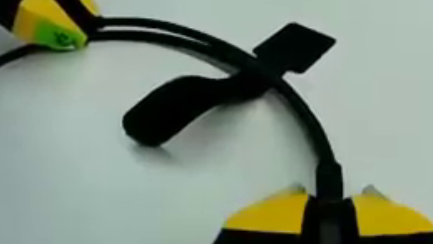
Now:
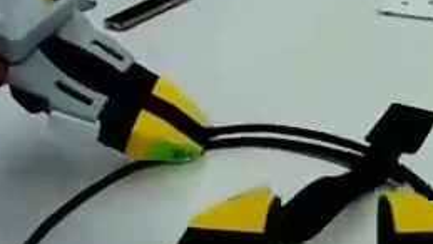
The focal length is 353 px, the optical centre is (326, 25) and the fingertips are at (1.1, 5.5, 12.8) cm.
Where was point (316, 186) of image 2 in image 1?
[185, 83]
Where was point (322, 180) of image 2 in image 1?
[193, 78]
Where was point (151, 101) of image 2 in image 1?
out of view
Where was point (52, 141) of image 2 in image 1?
out of view
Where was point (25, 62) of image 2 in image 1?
out of view
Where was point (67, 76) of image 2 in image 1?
out of view
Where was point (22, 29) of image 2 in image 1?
out of view
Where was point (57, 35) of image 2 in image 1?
out of view
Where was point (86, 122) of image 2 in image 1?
out of view
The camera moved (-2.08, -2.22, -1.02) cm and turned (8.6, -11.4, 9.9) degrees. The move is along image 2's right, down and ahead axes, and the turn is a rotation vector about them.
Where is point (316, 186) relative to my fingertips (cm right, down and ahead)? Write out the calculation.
In image 1: (185, 83)
Lens distortion: too large to triangulate
Depth by eye ~ 15.0 cm
Right of the camera ~ -0.4 cm
Down from the camera ~ 7.4 cm
Offset = (right, down, depth) - fingertips = (-0.4, 7.4, 15.0) - (1.1, 5.5, 12.8) = (-1.5, 1.9, 2.2) cm
Is that point where the fingertips would close? no
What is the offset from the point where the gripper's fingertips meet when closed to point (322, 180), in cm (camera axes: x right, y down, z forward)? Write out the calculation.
In image 1: (193, 78)
Lens distortion: too large to triangulate
Depth by eye ~ 15.6 cm
Right of the camera ~ -0.2 cm
Down from the camera ~ 7.4 cm
Offset = (right, down, depth) - fingertips = (-0.2, 7.4, 15.6) - (1.1, 5.5, 12.8) = (-1.3, 1.9, 2.8) cm
Is that point where the fingertips would close? no
